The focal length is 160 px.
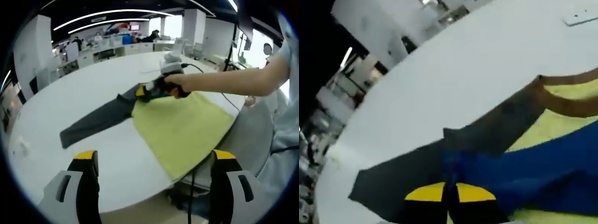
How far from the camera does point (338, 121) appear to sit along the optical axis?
4538mm

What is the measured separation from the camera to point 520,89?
191 mm

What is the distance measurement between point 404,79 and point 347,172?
437mm

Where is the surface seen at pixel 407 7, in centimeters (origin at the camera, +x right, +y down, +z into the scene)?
(-72.9, -186.2, 237.9)

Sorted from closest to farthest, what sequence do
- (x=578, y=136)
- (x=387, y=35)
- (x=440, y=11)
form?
(x=578, y=136) → (x=440, y=11) → (x=387, y=35)

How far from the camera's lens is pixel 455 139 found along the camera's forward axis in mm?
208

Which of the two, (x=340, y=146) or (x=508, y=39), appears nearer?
(x=508, y=39)

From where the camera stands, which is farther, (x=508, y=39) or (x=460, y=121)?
(x=508, y=39)

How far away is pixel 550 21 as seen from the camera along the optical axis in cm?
23.9

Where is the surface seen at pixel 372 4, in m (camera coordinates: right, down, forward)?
(-1.258, -1.765, 1.998)

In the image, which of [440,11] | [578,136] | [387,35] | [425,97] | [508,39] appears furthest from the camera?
[387,35]

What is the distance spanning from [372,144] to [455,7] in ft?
7.102

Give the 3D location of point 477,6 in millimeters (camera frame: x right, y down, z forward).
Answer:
(380, -1389, 1762)

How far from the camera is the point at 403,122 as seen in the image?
37.3 cm

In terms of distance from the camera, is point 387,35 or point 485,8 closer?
point 485,8

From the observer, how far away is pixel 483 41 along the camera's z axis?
379 mm

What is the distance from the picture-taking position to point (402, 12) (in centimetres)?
226.0

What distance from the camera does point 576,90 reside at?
12.6 cm

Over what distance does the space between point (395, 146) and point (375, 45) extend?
2.979 meters

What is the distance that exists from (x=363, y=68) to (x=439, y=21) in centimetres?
389.8

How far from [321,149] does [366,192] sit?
206.30 inches

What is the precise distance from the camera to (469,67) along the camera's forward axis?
331 millimetres

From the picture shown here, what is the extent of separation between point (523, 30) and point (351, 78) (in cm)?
599.7
